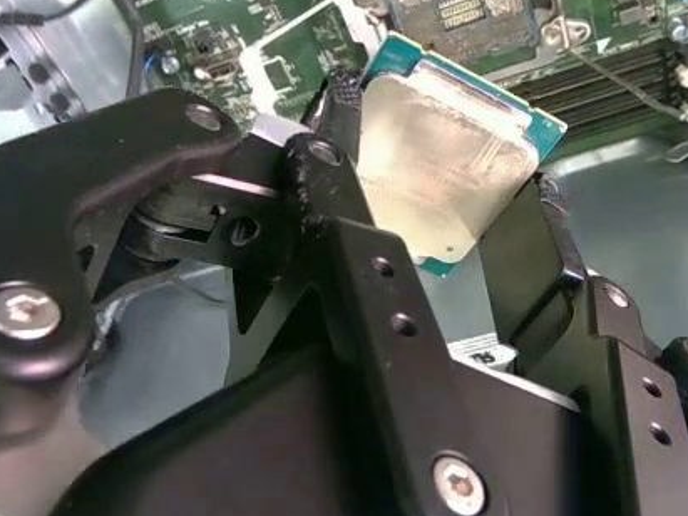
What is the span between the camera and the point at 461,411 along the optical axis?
0.234 feet

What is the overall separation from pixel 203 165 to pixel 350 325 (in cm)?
3.8

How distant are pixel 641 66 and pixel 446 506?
0.28 m

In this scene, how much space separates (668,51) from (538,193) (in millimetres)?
185

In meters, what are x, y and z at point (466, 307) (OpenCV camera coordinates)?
(0.052, 0.021, 0.281)

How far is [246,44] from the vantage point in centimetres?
29.9

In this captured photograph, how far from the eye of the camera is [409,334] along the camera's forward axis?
81 millimetres

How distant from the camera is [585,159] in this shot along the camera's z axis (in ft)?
1.05

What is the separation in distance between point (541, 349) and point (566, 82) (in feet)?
0.69

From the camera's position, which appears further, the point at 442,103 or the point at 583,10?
the point at 583,10

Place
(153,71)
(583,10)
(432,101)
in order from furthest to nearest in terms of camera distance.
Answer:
(153,71), (583,10), (432,101)

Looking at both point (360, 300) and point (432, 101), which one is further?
point (432, 101)

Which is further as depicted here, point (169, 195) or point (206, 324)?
point (206, 324)

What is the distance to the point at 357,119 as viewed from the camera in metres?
0.13

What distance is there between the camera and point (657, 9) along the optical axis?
272 millimetres

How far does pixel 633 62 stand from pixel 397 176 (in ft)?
0.64

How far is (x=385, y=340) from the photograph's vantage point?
75 millimetres

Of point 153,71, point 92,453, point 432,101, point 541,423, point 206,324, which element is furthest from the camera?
point 206,324

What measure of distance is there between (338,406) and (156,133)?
4.8 cm

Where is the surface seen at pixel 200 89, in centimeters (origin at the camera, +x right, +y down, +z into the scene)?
(-6.8, -8.0, 31.6)

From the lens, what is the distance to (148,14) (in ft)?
0.96

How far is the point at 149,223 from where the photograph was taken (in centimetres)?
10.1

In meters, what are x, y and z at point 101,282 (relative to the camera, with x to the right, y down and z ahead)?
(-0.034, 0.003, 0.096)
